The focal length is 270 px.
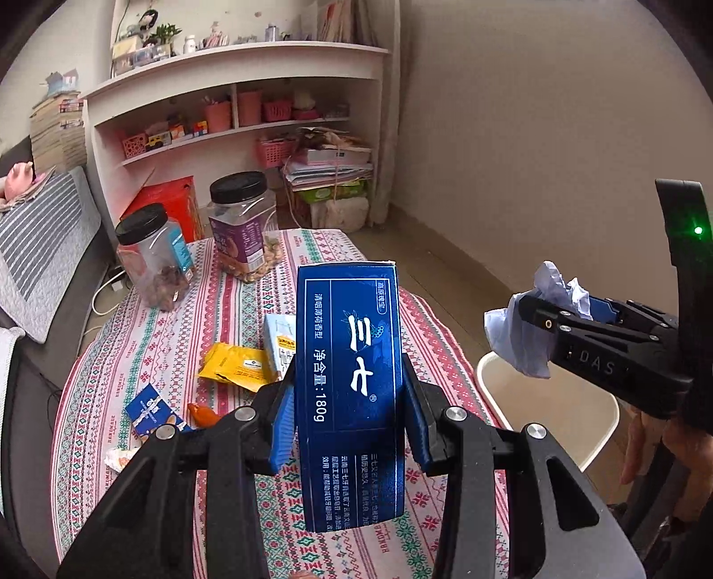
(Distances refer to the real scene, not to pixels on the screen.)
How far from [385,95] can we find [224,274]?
812 mm

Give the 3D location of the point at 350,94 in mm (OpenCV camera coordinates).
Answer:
(-5, -836, 925)

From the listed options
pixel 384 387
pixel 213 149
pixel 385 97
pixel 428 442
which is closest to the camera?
pixel 428 442

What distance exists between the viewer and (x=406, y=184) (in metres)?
1.02

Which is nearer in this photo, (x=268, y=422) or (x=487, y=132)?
(x=268, y=422)

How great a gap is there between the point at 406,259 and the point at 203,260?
27.05 inches

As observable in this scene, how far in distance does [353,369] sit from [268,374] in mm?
240

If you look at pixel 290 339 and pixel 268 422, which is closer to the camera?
pixel 268 422

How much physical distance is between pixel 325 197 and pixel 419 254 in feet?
1.31

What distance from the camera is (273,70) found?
1.899 feet

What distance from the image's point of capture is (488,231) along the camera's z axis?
0.74 metres

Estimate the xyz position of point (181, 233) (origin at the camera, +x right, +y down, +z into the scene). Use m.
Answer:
(-0.273, -0.099, 0.372)

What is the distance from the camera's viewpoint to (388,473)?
8.5 cm

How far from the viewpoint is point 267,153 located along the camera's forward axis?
3.173 feet

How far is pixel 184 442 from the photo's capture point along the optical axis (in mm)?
63

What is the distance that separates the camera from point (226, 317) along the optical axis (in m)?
0.38

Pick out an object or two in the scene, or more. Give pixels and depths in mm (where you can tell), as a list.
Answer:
- tall blue toothpaste box (351,379): 94 mm
- bin (553,414): 374 mm
- sofa (40,249)
- blue packet (151,411): 227 mm
- patterned tablecloth (147,329): 358 mm

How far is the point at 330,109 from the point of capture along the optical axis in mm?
956
